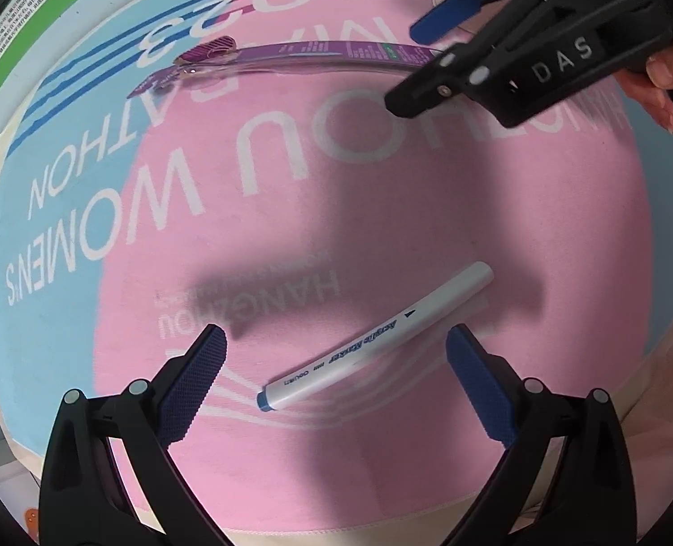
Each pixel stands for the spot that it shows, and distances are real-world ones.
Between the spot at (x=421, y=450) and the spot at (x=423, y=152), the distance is 15cm.
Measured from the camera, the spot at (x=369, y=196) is 13cm away.
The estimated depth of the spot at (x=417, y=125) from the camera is 13cm.
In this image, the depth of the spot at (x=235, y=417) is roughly 12cm.
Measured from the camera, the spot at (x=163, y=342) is 12cm away.
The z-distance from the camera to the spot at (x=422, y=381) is 12cm.
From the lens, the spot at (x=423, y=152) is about 13cm away.
